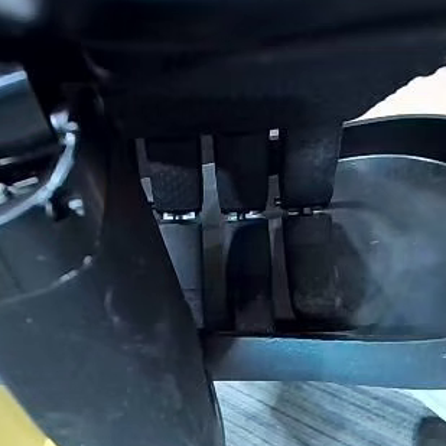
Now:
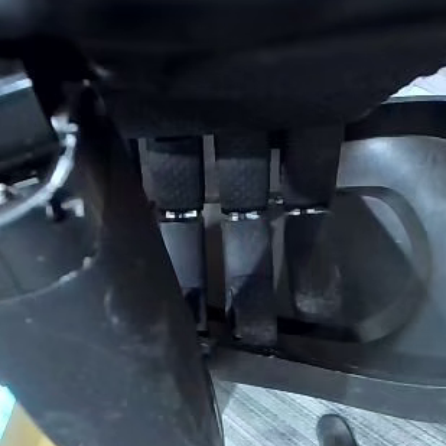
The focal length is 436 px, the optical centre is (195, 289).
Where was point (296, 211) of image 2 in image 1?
moved
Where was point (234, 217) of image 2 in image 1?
moved
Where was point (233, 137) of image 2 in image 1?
on the gripper
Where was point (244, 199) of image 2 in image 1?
moved
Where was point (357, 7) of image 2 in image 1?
on the gripper
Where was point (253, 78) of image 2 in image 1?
on the gripper
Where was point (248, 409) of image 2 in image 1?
out of view
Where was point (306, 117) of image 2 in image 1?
on the gripper
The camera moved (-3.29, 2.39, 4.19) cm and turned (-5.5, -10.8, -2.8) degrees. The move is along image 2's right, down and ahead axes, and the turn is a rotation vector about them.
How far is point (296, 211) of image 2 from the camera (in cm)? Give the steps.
Same point in image 1: it moved, so can't triangulate
Depth ≈ 10.9 cm
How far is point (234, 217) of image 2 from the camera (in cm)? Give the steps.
Same point in image 1: it moved, so can't triangulate
Depth ≈ 10.8 cm
